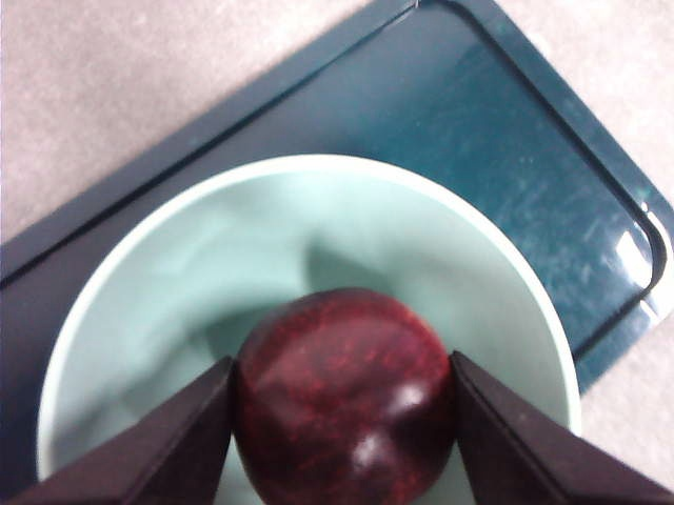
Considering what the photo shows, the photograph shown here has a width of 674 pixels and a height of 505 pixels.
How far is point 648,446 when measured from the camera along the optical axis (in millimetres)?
179

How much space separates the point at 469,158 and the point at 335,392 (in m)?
0.124

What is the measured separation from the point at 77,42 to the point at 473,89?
0.501 ft

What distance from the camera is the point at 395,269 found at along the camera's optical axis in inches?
6.21

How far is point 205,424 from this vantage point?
0.315 ft

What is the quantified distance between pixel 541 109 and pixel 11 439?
0.224 metres

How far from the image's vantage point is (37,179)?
16.9cm

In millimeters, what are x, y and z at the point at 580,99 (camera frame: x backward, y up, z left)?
(-201, 64, -98)

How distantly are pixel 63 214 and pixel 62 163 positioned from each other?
0.068 feet

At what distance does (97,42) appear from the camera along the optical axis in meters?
0.180

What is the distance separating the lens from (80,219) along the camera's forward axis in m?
0.164

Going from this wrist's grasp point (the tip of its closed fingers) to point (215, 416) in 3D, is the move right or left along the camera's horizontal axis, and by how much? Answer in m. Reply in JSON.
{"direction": "left", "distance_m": 0.028}

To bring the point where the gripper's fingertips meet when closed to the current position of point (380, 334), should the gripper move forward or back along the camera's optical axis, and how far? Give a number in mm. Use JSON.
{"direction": "back", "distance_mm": 18}

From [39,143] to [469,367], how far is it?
16.4 cm

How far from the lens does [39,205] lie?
0.167 meters

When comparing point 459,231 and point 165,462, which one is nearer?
point 165,462

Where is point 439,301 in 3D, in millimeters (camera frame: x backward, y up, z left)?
(-151, -15, -30)

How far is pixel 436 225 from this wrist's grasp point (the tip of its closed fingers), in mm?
46

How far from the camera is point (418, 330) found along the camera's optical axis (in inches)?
4.34

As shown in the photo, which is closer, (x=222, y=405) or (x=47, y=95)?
(x=222, y=405)

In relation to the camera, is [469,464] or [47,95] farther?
[47,95]

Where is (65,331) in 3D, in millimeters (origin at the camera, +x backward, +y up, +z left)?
(-108, -18, 63)

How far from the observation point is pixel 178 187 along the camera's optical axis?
0.172 m

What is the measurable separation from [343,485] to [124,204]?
4.91 inches

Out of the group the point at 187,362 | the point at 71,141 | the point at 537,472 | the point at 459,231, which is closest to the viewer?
the point at 537,472

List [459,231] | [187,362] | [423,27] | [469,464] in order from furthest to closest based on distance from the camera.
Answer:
[423,27] > [187,362] > [459,231] > [469,464]

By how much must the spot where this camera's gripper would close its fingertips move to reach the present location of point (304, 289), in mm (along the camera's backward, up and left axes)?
(-45, 17, 15)
